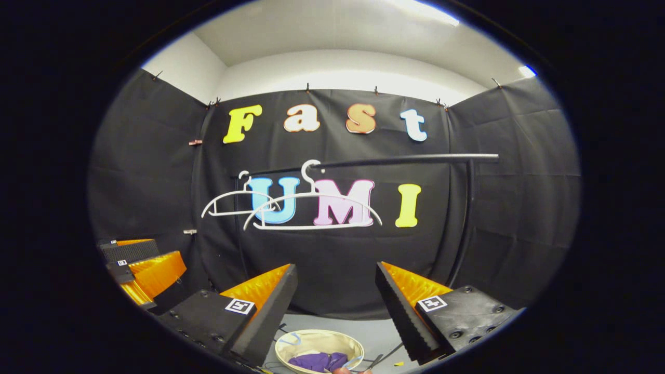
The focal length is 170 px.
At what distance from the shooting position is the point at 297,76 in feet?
3.854

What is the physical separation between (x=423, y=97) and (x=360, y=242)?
1.396 metres

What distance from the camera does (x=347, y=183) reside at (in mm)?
955

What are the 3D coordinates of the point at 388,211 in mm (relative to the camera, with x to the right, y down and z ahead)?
(328, 140, 958)

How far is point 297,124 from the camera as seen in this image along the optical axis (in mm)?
975

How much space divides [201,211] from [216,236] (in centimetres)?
22.8

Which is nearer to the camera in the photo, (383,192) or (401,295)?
(401,295)

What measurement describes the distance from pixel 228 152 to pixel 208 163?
181 millimetres

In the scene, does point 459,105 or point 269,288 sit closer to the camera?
point 269,288

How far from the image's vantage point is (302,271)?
94.7 cm

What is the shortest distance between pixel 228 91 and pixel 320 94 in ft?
3.571

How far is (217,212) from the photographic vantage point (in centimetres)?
91.9

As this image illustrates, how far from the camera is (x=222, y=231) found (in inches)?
36.80

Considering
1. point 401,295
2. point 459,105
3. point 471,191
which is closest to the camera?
point 401,295

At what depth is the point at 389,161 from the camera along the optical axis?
0.321 m

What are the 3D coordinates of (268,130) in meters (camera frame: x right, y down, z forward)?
(-0.425, -0.453, 0.964)

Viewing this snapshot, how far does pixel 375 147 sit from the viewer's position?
3.184 ft

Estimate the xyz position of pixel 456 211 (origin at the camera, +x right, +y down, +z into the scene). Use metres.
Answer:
(0.837, 0.155, 0.905)

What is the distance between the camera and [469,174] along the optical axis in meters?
0.227

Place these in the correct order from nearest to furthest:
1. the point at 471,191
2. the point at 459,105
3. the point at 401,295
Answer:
the point at 401,295 → the point at 471,191 → the point at 459,105

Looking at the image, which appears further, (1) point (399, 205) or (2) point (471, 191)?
(1) point (399, 205)

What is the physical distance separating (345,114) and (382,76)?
2.647ft

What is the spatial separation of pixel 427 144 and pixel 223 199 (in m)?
1.442
